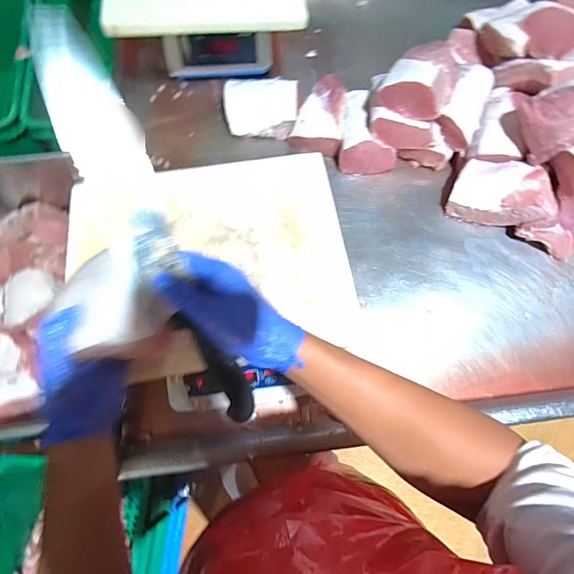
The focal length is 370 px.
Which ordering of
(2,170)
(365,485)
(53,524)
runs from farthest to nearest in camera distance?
(2,170)
(365,485)
(53,524)

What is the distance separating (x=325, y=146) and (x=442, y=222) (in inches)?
11.30

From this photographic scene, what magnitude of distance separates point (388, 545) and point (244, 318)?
194 millimetres

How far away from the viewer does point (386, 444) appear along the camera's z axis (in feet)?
1.021

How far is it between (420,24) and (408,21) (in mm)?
35

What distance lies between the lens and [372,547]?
10.08 inches

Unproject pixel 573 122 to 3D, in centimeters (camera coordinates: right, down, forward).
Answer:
(48.2, -27.6, 61.9)

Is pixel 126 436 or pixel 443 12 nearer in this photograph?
pixel 126 436

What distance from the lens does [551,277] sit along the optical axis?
2.345ft

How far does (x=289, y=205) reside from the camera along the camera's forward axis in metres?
0.546

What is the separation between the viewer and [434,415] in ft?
1.003

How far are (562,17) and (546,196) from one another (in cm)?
32.4

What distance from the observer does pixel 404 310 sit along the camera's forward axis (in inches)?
26.47

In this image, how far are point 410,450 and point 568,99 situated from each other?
27.23 inches

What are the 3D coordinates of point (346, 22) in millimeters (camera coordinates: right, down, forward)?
(168, -744, 1036)

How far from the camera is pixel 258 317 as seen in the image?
0.999 feet

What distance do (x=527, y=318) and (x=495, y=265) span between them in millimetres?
112

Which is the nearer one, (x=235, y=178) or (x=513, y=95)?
(x=235, y=178)

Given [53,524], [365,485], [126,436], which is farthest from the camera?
[126,436]

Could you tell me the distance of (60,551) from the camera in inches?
12.19

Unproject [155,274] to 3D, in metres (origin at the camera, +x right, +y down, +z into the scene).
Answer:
(-0.113, -0.011, 0.318)

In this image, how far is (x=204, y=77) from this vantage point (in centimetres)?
87.1

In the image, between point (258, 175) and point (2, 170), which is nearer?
point (258, 175)
